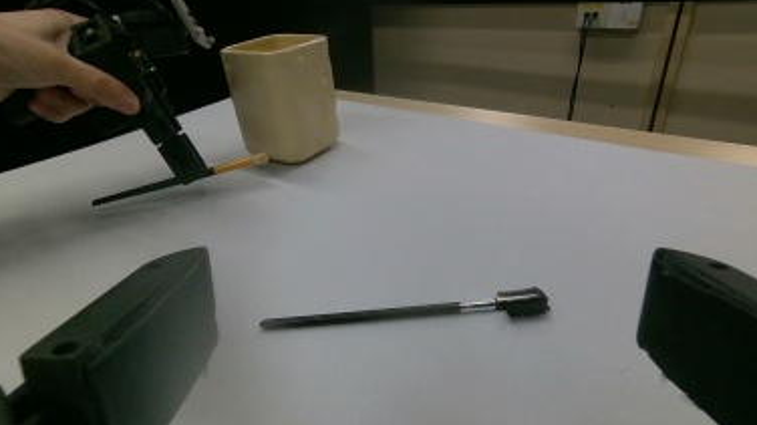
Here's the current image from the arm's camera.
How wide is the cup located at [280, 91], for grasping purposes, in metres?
0.096 m.

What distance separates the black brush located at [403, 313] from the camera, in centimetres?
24.9 cm.

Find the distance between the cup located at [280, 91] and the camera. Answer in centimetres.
39.8 cm.

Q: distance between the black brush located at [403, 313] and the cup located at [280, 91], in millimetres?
252 mm.

